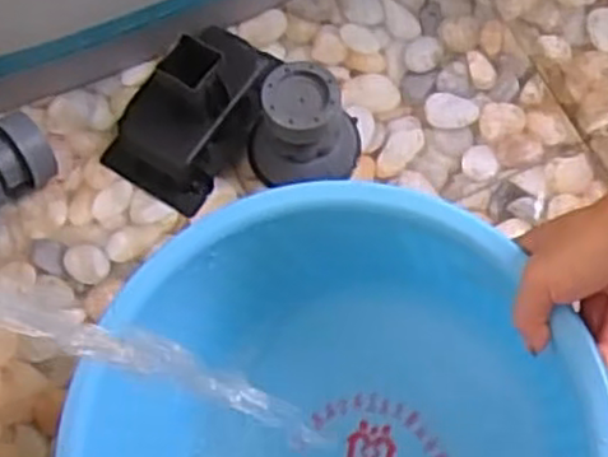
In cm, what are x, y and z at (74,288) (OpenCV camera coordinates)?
(-20.2, 5.3, 79.4)

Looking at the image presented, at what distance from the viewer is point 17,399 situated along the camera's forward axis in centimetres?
75.7

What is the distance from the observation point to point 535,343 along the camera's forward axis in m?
0.515

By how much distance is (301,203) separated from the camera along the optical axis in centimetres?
57.9

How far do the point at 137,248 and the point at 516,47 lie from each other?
418 mm

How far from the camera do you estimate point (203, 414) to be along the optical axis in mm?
688

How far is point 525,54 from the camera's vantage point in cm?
88.8

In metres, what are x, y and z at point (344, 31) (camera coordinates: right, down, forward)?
(0.041, -0.196, 0.901)

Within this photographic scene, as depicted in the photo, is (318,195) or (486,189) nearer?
(318,195)

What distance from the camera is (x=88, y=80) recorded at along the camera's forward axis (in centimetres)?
87.2

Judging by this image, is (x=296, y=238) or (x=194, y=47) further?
(x=194, y=47)

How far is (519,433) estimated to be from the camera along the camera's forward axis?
0.638 metres

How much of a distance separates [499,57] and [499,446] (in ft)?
1.344

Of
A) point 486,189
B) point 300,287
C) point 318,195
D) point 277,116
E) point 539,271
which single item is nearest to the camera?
point 539,271

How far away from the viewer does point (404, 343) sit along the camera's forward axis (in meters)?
0.683

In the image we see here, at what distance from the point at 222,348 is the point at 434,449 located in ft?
0.584

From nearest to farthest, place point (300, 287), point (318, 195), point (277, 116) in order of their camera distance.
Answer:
point (318, 195), point (300, 287), point (277, 116)

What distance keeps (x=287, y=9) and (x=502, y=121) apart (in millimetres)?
244

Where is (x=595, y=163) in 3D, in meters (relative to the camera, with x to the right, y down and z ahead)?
(0.271, -0.060, 0.836)

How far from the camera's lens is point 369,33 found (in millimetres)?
900

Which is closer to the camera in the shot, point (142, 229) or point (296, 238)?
point (296, 238)

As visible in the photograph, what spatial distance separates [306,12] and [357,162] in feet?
0.591

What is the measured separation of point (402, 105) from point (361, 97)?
40mm
